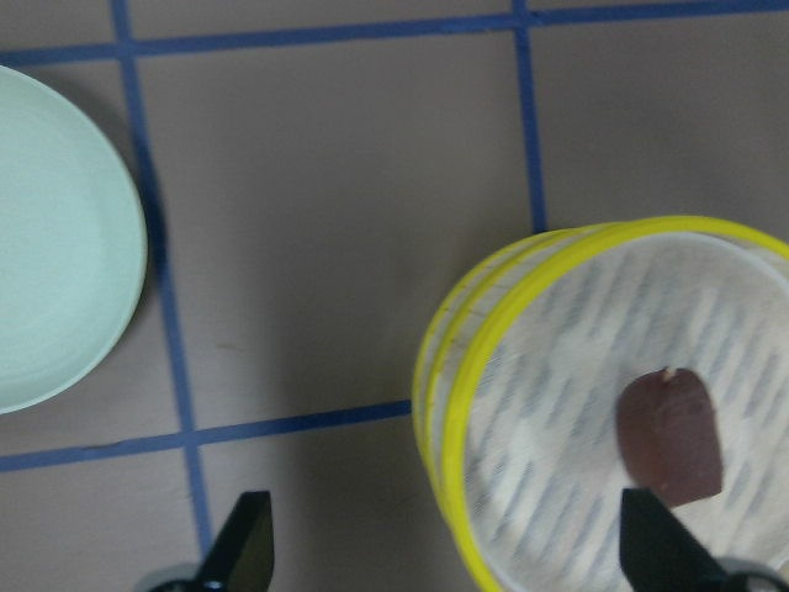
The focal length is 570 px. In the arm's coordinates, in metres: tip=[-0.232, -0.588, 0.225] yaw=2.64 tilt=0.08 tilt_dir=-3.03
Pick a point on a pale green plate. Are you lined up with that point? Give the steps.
Pale green plate: pixel (72, 222)
Going straight down, the gripper lands at: (395, 361)
Error right in the picture ≈ -0.206 m
Error up in the picture ≈ 0.095 m
Picture right, in the arm's axes = (cos(yaw), sin(yaw)) = (cos(2.64), sin(2.64)) = (-0.877, 0.481)
Picture up, in the arm's axes = (-sin(yaw), cos(yaw)) = (-0.481, -0.877)
Move = error right × picture right + error up × picture up = -0.206 × (-0.877, 0.481) + 0.095 × (-0.481, -0.877) = (0.135, -0.182) m
New position = tip + move = (-0.232, -0.588) + (0.135, -0.182) = (-0.097, -0.770) m
Distance to move = √(0.135² + (-0.182)²) = 0.227 m
Lined up (within 0.02 m)? 0.227 ≥ 0.02, so no
